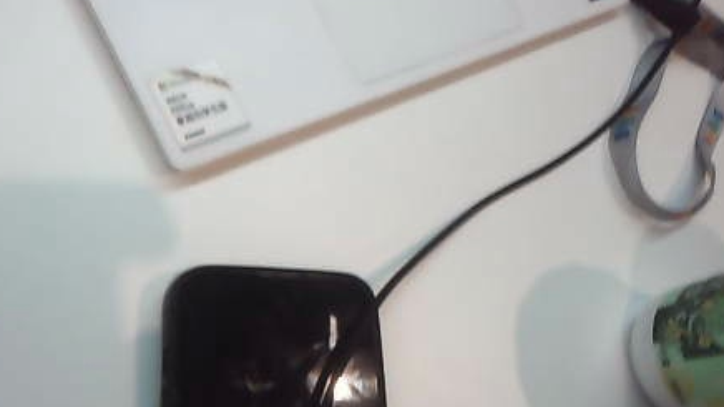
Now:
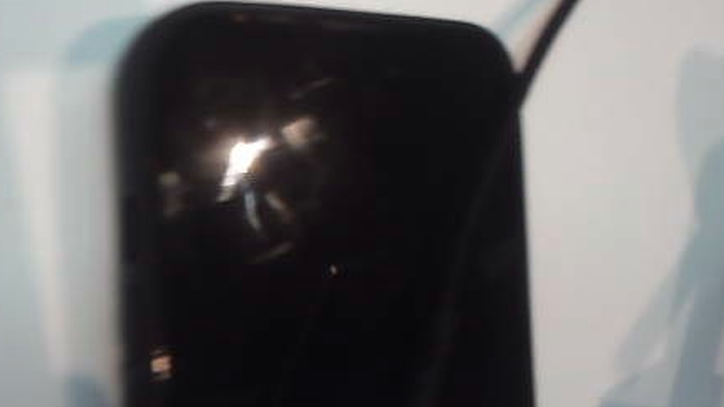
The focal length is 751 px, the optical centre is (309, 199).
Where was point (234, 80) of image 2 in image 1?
[215, 304]
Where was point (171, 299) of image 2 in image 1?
[179, 402]
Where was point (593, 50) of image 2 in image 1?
[448, 288]
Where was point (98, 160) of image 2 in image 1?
[153, 341]
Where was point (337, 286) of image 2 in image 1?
[264, 405]
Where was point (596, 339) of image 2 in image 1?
out of view
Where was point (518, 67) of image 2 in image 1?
[393, 297]
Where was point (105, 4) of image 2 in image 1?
[161, 272]
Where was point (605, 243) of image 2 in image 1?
[463, 405]
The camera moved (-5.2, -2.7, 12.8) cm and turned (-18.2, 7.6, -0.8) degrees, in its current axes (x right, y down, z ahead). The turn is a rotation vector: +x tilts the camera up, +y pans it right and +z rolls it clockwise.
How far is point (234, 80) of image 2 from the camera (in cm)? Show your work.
Match in image 1: (215, 304)
Lens distortion: small
With the camera's turn undone = (215, 304) rotated by (18.2, -7.6, 0.8) degrees = (110, 60)
Shift in x = 110 - 234 = -124 px
Pixels from centre = 110 - 309 = -199 px
Depth = (focal length · move right - pixels from centre · move ahead) / shift = (751 · (-5.2) - (-199) · 12.8) / (-124) = (-3905.2 - (-2547.2)) / (-124) = -1358 / (-124) = 11.0 cm
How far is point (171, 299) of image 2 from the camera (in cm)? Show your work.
Match in image 1: (179, 402)
Lens distortion: small
With the camera's turn undone = (179, 402) rotated by (18.2, -7.6, 0.8) degrees = (78, 158)
Shift in y = 158 - 299 = -141 px
Pixels from centre = 158 - 199 = -41 px
Depth = (focal length · move down - pixels from centre · move ahead) / shift = (751 · (-2.7) - (-41) · 12.8) / (-141) = (-2027.7 - (-524.8)) / (-141) = -1502.9 / (-141) = 10.7 cm
